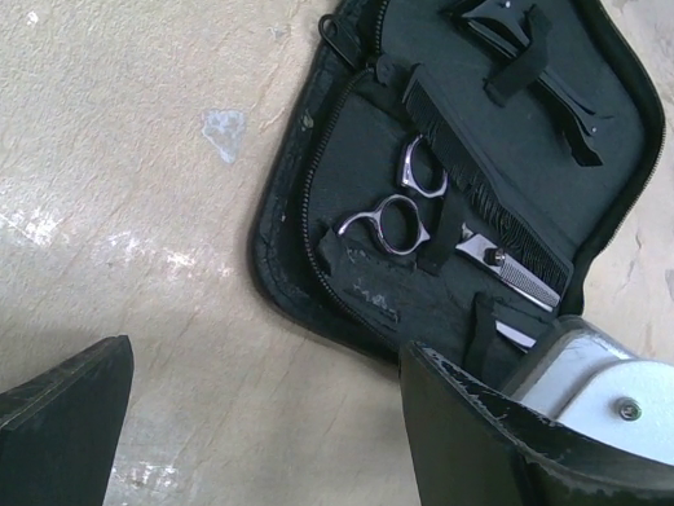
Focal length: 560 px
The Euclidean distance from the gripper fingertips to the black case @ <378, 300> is 0.08 m.
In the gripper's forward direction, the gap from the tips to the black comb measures 0.11 m.
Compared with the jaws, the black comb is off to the right.
